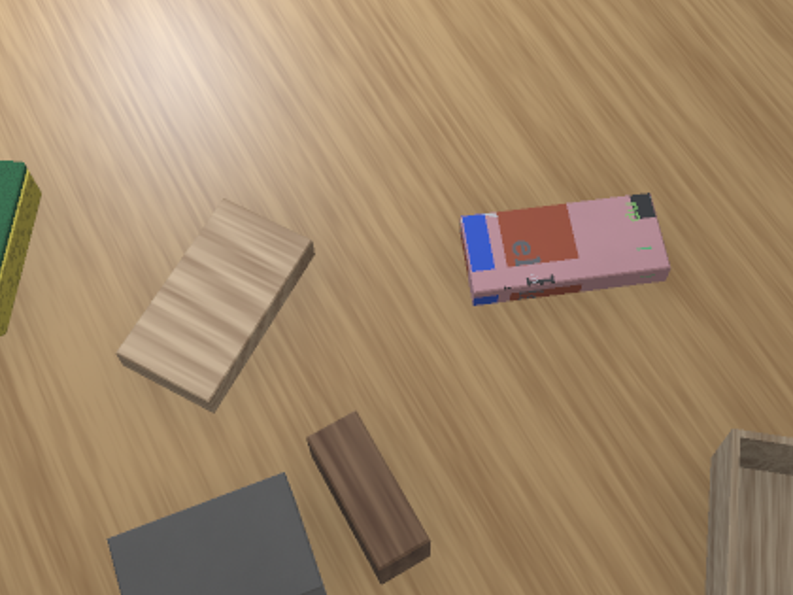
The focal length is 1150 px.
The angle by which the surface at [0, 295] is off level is 89°.
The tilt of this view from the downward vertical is 24°.
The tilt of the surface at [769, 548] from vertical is 90°.
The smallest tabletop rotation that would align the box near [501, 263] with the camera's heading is 85°.
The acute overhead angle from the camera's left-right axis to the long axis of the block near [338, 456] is 60°.
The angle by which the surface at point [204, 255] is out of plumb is 90°.
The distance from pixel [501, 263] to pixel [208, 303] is 6.0 in.
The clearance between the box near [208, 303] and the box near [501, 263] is 3.2 in.
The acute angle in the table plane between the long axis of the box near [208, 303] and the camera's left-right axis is 62°.
